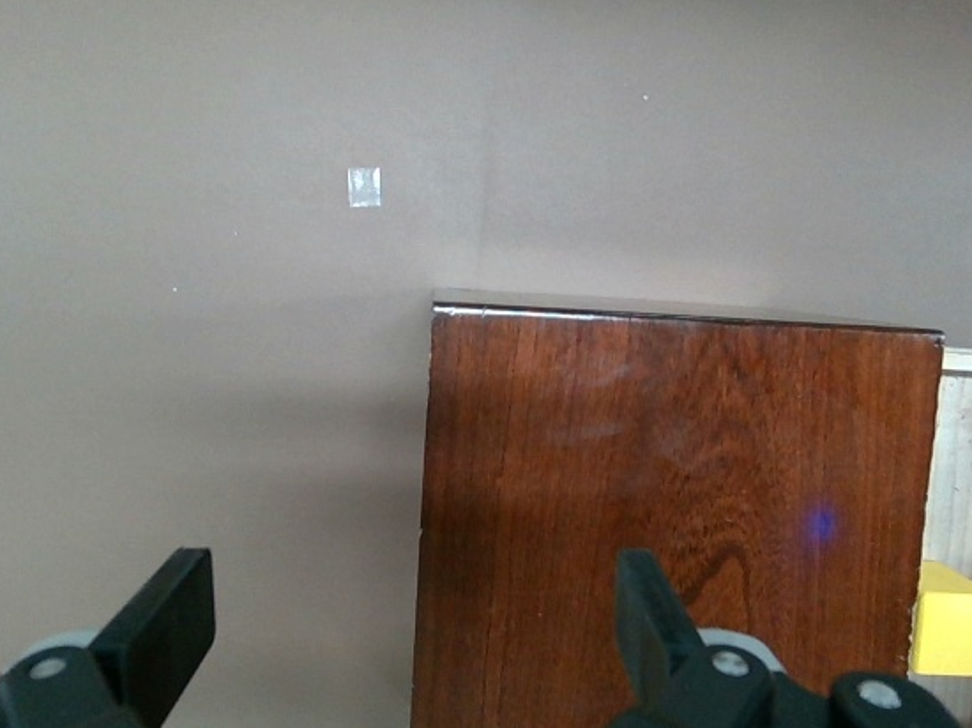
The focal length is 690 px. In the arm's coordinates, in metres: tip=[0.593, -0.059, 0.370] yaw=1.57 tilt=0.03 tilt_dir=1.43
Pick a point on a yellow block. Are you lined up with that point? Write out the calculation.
Yellow block: pixel (958, 612)
Going straight down, the gripper lands at: (430, 412)
Gap right in the image ≈ 0.303 m
Gap up in the image ≈ -0.138 m
Image right, in the arm's axes = (cos(yaw), sin(yaw)) = (cos(1.57), sin(1.57)) = (0.001, 1.000)
Image up, in the arm's axes = (-sin(yaw), cos(yaw)) = (-1.000, 0.001)
Move = gap right * image right + gap up * image up = 0.303 * (0.001, 1.000) + (-0.138) * (-1.000, 0.001) = (0.138, 0.303) m
Goal = tip + move = (0.593, -0.059) + (0.138, 0.303) = (0.731, 0.244) m
Length of the move = sqrt(0.138^2 + 0.303^2) = 0.333 m
Lined up (within 0.02 m)? 0.333 >= 0.02, so no
